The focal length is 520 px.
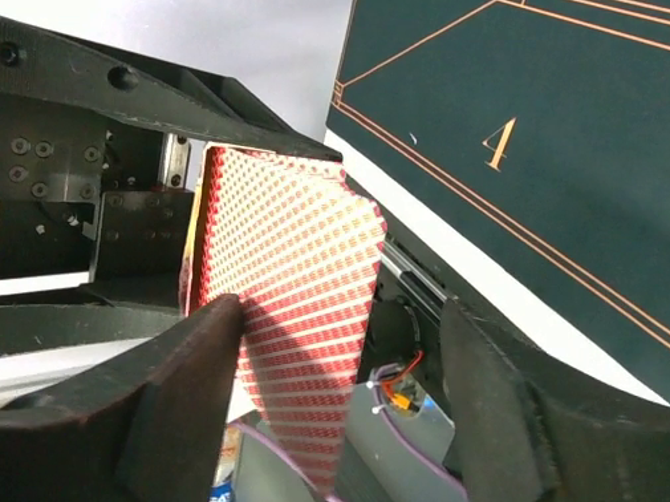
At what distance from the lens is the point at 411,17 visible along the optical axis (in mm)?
501

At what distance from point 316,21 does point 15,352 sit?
514mm

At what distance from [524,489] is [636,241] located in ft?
1.013

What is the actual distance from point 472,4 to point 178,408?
1.450 ft

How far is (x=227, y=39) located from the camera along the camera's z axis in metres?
0.577

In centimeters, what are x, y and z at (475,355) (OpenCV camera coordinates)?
(2.7, 2.0, 10.1)

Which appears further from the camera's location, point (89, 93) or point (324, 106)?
point (324, 106)

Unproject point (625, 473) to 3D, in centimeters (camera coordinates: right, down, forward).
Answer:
(2.8, 2.2, 5.0)

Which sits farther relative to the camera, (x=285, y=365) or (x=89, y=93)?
(x=89, y=93)

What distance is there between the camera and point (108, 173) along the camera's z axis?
0.701ft

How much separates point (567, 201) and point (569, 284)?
6.1cm

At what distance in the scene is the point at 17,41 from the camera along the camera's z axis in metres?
0.164

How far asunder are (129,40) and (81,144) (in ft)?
1.315

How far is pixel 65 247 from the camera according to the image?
0.691 ft

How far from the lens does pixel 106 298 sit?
0.202m

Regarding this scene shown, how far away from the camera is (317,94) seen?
0.650 metres

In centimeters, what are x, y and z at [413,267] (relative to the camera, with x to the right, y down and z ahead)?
(8.0, 1.7, 53.3)

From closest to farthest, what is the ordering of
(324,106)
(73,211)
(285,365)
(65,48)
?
(285,365)
(65,48)
(73,211)
(324,106)

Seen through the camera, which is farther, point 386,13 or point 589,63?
point 386,13

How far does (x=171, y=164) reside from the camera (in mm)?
229

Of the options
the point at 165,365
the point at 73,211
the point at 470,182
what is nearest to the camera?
the point at 165,365

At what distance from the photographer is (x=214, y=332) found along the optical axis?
0.113 metres
